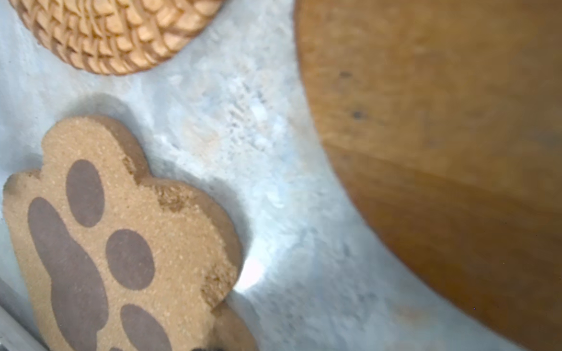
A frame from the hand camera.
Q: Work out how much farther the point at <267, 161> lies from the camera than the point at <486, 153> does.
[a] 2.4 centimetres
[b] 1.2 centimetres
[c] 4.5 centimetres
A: [a] 2.4 centimetres
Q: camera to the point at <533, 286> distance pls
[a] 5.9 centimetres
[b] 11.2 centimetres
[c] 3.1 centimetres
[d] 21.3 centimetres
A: [a] 5.9 centimetres
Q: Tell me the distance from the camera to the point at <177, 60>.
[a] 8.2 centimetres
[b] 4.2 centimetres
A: [a] 8.2 centimetres
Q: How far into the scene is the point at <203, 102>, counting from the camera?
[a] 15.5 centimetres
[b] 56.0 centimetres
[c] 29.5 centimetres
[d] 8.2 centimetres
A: [d] 8.2 centimetres
